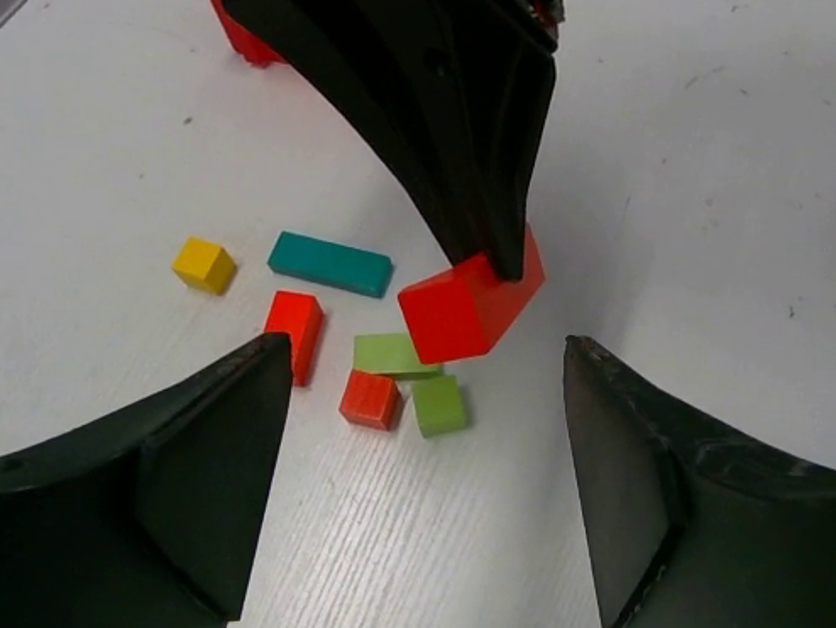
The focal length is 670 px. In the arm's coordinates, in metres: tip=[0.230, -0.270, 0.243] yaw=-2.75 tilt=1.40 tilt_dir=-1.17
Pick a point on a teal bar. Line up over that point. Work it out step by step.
Teal bar: pixel (300, 256)
Where the gripper would land: (467, 522)
Offset right in the image ≈ -0.103 m
Offset up in the image ≈ 0.159 m
Image right, in the arm's axes = (cos(yaw), sin(yaw)) = (cos(-2.75), sin(-2.75)) = (-0.924, -0.382)
Image up, in the arm's axes = (-sin(yaw), cos(yaw)) = (0.382, -0.924)
Move = offset right × image right + offset up × image up = -0.103 × (-0.924, -0.382) + 0.159 × (0.382, -0.924) = (0.156, -0.108) m
New position = tip + move = (0.230, -0.270) + (0.156, -0.108) = (0.386, -0.378) m
Length of the move = √(0.156² + (-0.108)²) = 0.190 m
Lined up before the move (within 0.02 m)? 0.190 ≥ 0.02, so no
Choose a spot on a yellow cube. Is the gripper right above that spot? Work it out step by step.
Yellow cube: pixel (202, 264)
Where the gripper would land: (467, 522)
Offset right in the image ≈ -0.161 m
Offset up in the image ≈ 0.149 m
Image right, in the arm's axes = (cos(yaw), sin(yaw)) = (cos(-2.75), sin(-2.75)) = (-0.924, -0.382)
Image up, in the arm's axes = (-sin(yaw), cos(yaw)) = (0.382, -0.924)
Move = offset right × image right + offset up × image up = -0.161 × (-0.924, -0.382) + 0.149 × (0.382, -0.924) = (0.206, -0.076) m
New position = tip + move = (0.230, -0.270) + (0.206, -0.076) = (0.436, -0.346) m
Length of the move = √(0.206² + (-0.076)²) = 0.220 m
Lined up (within 0.02 m)? 0.220 ≥ 0.02, so no
